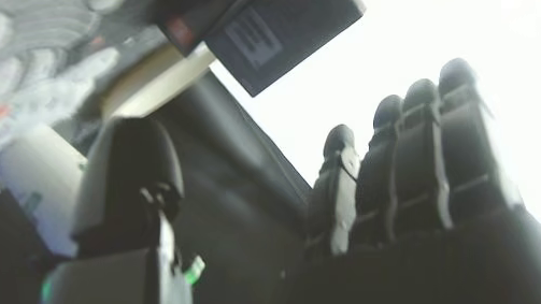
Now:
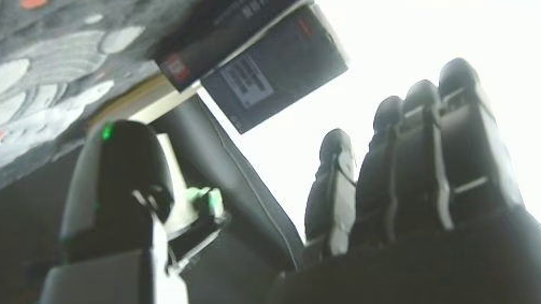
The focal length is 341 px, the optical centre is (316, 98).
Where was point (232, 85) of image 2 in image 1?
[239, 44]
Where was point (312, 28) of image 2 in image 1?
out of view
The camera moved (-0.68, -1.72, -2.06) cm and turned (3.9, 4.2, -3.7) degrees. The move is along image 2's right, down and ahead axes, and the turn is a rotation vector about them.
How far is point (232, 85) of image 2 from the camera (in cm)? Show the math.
In image 1: (239, 44)
Lens distortion: small
With the camera's turn undone = (239, 44) rotated by (-3.9, -4.2, 3.7) degrees = (216, 61)
Disparity in y = 61 − 85 = -24 px
Pixels from centre = 61 − 98 = -37 px
Depth = (focal length × move down − pixels from centre × move ahead) ÷ disparity = (341 × (-1.72) − (-37) × (-2.06)) ÷ (-24) = (-586.52 − 76.22) ÷ (-24) = -662.74 ÷ (-24) = 27.6 cm
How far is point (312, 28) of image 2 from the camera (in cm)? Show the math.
In image 1: out of view, so can't triangulate
Depth by eye ≈ 24.6 cm
